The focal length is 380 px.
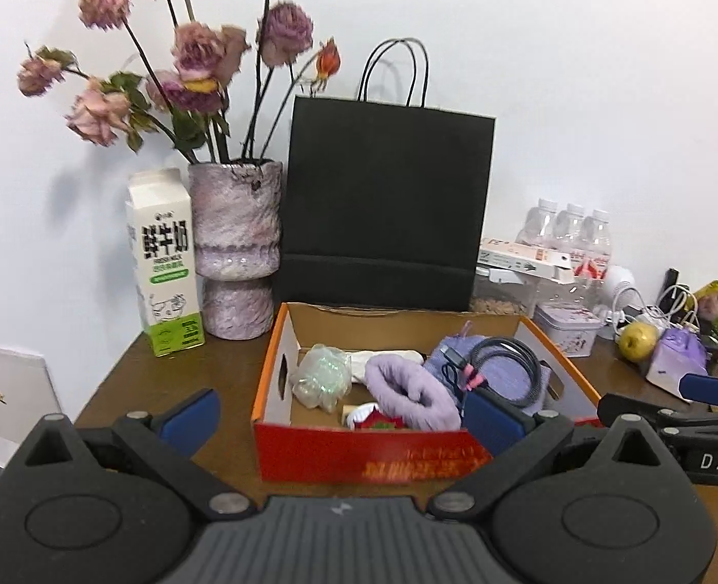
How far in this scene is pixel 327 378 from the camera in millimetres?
368

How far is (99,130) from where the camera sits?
0.956ft

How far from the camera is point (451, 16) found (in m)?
0.467

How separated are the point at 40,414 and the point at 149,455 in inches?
38.60

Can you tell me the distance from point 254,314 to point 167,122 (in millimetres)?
280

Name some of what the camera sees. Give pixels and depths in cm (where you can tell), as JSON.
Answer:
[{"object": "fluffy lilac roll", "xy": [412, 396], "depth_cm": 32.6}, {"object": "open red-orange cardboard box", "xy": [371, 455], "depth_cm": 28.2}, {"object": "black paper bag", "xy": [386, 206], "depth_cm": 46.4}, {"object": "clear plastic bag", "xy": [322, 376]}, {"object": "milk carton", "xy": [165, 262], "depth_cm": 41.9}, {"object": "coiled black cable", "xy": [504, 365]}]

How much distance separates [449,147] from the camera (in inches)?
17.16

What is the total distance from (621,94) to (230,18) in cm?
68.0

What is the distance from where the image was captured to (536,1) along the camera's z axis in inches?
17.80

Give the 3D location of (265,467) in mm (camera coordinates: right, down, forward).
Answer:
(-76, 143, 284)

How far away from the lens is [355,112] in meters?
0.426

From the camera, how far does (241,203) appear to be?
433 millimetres

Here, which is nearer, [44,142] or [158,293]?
[158,293]

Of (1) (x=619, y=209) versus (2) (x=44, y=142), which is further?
(1) (x=619, y=209)

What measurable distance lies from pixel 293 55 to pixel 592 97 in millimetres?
524

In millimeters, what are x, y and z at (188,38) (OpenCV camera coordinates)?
(-158, -241, 278)

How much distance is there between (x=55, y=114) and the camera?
456mm
